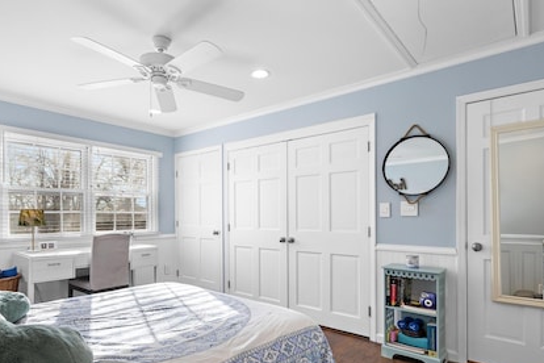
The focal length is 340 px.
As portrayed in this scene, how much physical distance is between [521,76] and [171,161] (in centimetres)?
402

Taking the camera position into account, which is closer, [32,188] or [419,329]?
[419,329]

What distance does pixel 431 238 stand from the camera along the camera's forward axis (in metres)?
3.08

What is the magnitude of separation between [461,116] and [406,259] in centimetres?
125

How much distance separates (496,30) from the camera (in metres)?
2.69

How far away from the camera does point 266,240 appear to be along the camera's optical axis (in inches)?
160

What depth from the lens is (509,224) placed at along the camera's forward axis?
2792mm

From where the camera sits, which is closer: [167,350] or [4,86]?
[167,350]

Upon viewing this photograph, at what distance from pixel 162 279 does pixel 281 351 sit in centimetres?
368

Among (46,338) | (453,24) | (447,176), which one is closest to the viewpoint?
(46,338)

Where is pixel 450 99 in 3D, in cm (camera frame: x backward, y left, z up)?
(-310, -141, 64)

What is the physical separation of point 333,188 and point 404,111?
3.08ft

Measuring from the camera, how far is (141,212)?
15.2 ft

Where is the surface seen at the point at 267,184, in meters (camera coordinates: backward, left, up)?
(-4.12, 0.08, -0.06)

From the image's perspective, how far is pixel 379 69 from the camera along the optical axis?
3.23 m

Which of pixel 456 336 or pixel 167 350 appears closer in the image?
pixel 167 350

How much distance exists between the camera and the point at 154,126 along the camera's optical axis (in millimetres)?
4767

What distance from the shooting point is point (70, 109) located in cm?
385

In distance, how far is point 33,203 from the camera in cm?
349

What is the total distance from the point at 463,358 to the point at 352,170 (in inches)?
72.1

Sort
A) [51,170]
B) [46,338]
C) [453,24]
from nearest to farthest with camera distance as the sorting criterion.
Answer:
[46,338], [453,24], [51,170]

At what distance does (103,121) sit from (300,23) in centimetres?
294

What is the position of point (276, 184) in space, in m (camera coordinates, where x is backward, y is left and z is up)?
(-4.04, -0.03, -0.06)
